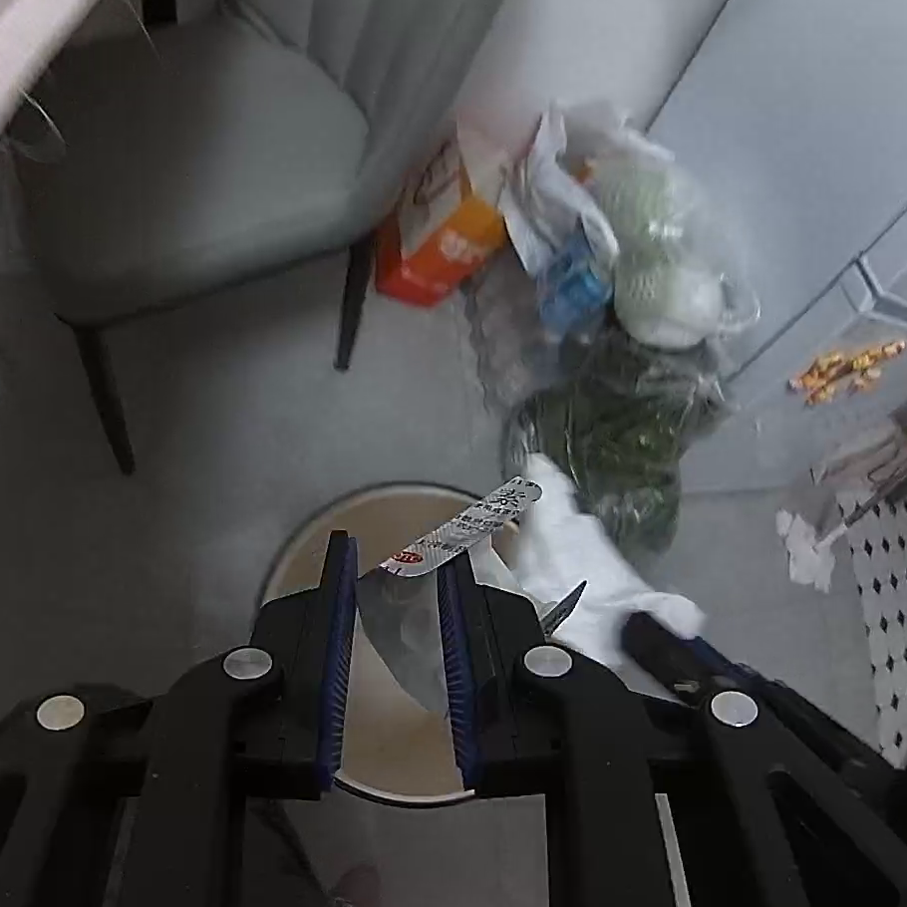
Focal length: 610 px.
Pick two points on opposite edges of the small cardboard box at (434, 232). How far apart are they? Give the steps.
Actual size ~ 31.9 cm
Edges: (381, 292), (504, 155)
Apparent size = sqrt((504 - 381)**2 + (292 - 155)**2) = 184 px
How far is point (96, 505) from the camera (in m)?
0.786
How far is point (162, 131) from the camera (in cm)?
55.7
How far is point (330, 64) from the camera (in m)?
0.682
